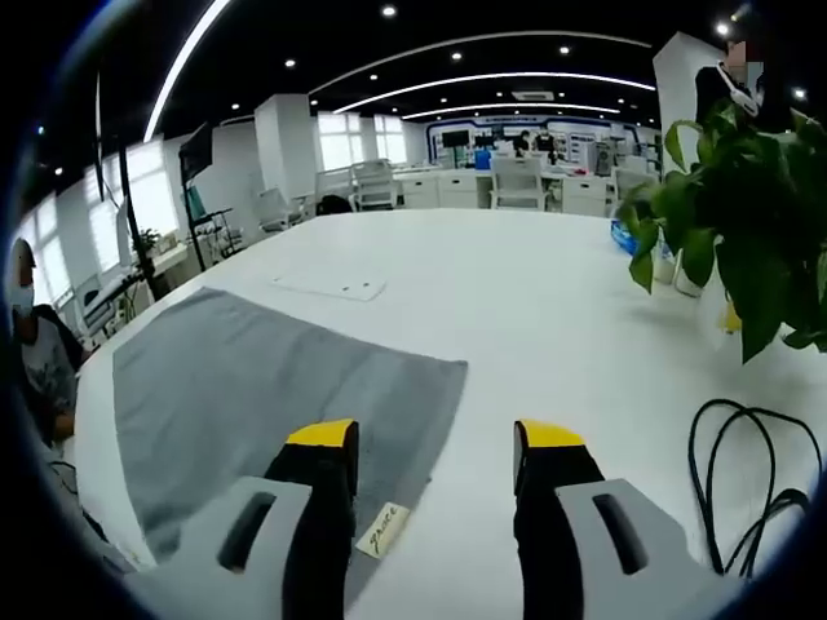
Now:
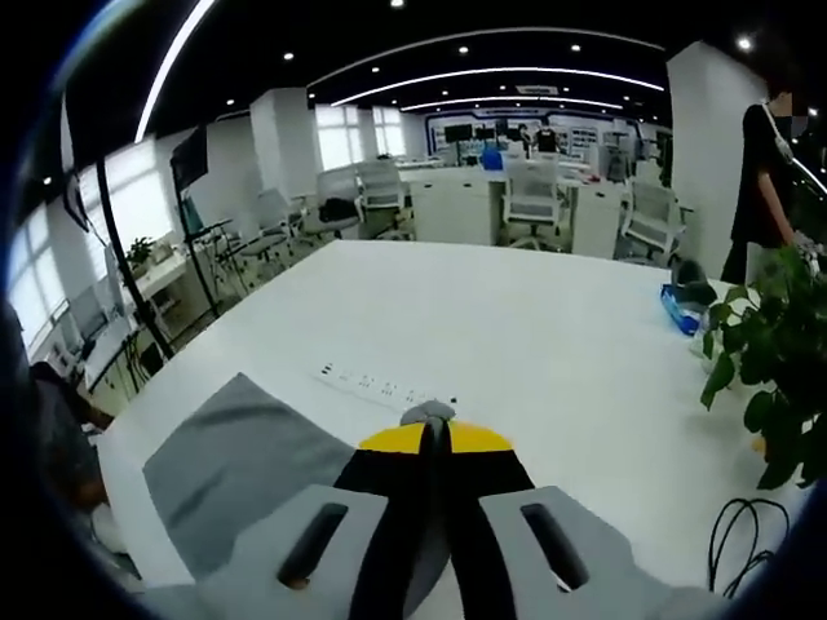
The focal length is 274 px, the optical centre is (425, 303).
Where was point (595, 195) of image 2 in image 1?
[579, 187]
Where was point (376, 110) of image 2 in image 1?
[378, 118]
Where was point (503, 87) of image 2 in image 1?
[500, 93]
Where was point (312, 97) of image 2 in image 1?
[314, 104]
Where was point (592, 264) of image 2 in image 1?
[544, 215]
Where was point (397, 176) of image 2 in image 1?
[390, 175]
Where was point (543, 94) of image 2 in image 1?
[540, 101]
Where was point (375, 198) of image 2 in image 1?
[369, 195]
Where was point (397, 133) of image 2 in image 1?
[398, 141]
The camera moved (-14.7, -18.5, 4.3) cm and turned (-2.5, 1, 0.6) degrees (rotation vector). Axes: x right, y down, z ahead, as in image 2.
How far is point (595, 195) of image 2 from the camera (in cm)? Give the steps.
Same point in image 1: (579, 187)
Lens distortion: too large to triangulate
Depth ≈ 186.6 cm
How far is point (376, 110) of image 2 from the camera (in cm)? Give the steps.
Same point in image 1: (378, 118)
Lens distortion: too large to triangulate
Depth ≈ 525.1 cm
